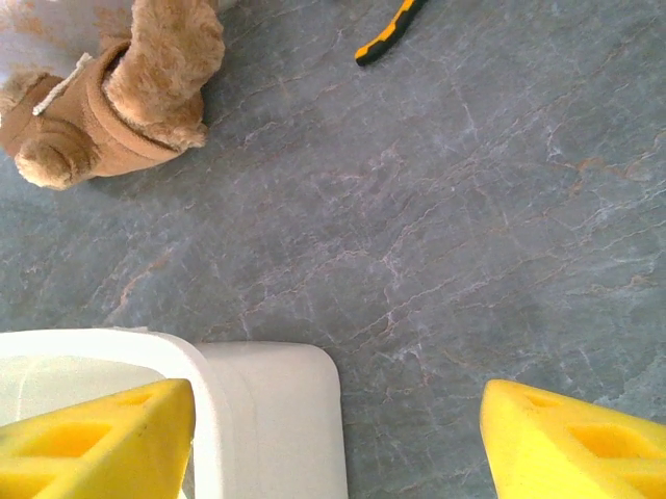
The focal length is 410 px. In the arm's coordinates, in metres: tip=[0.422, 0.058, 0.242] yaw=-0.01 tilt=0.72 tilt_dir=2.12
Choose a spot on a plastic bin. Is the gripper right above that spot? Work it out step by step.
Plastic bin: pixel (266, 397)
Spot straight below the gripper: (467, 334)
Offset right in the image ≈ -0.100 m
Offset up in the image ≈ -0.033 m
Image right, in the arm's axes = (cos(yaw), sin(yaw)) = (cos(-0.01), sin(-0.01)) = (1.000, -0.010)
Image up, in the arm's axes = (-sin(yaw), cos(yaw)) = (0.010, 1.000)
Move = offset right · image right + offset up · image up = -0.100 · (1.000, -0.010) + (-0.033) · (0.010, 1.000) = (-0.100, -0.032) m
New position = tip + move = (0.422, 0.058) + (-0.100, -0.032) = (0.322, 0.026) m
Distance to move = √((-0.100)² + (-0.032)²) = 0.105 m
Lined up (within 0.02 m)? 0.105 ≥ 0.02, so no
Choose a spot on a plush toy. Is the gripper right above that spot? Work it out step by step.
Plush toy: pixel (123, 114)
Spot straight below the gripper: (467, 334)
Offset right in the image ≈ -0.259 m
Offset up in the image ≈ 0.178 m
Image right, in the arm's axes = (cos(yaw), sin(yaw)) = (cos(-0.01), sin(-0.01)) = (1.000, -0.010)
Image up, in the arm's axes = (-sin(yaw), cos(yaw)) = (0.010, 1.000)
Move = offset right · image right + offset up · image up = -0.259 · (1.000, -0.010) + 0.178 · (0.010, 1.000) = (-0.257, 0.181) m
New position = tip + move = (0.422, 0.058) + (-0.257, 0.181) = (0.165, 0.239) m
Distance to move = √((-0.257)² + 0.181²) = 0.314 m
Lined up (within 0.02 m)? 0.314 ≥ 0.02, so no
